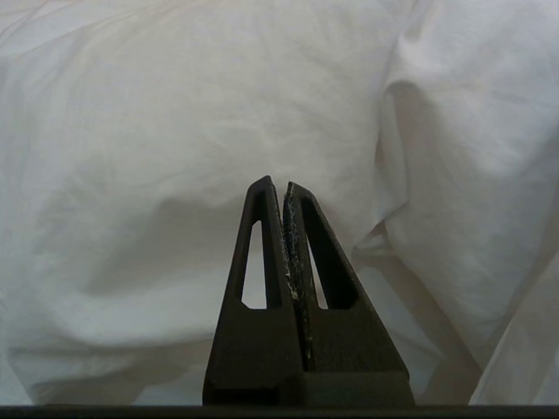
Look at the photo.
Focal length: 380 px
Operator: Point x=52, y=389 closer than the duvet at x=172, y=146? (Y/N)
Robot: N
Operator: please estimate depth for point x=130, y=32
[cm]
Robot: 18.5 centimeters
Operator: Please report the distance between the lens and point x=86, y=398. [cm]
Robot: 24.6 centimeters
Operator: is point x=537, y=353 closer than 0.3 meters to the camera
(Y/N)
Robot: Y
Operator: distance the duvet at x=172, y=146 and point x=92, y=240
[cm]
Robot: 6.3 centimeters
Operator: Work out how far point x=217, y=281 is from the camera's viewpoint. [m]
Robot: 0.192 meters
